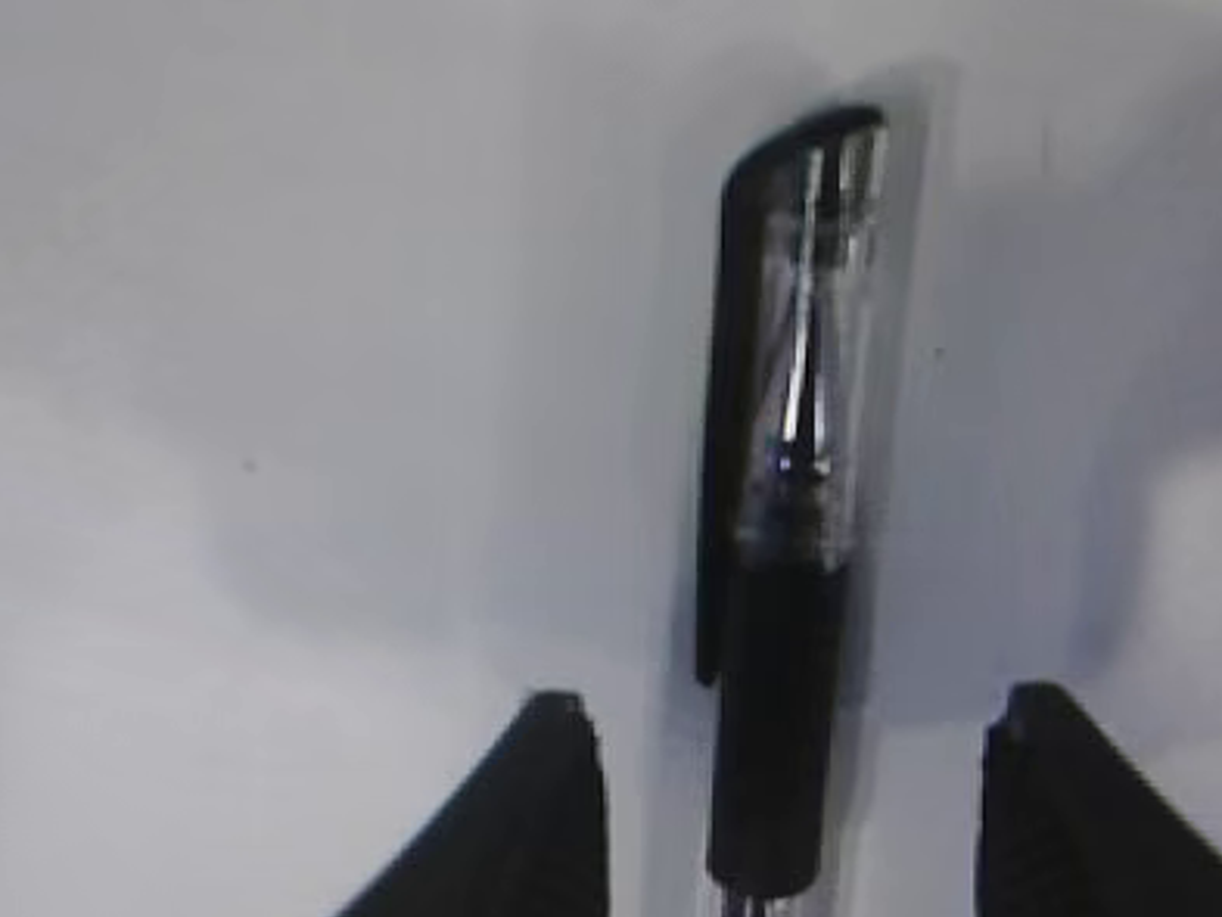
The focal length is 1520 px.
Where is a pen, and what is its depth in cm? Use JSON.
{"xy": [800, 200], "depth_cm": 12.0}
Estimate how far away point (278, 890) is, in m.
0.150
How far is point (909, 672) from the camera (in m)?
0.138
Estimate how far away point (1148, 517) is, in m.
0.132
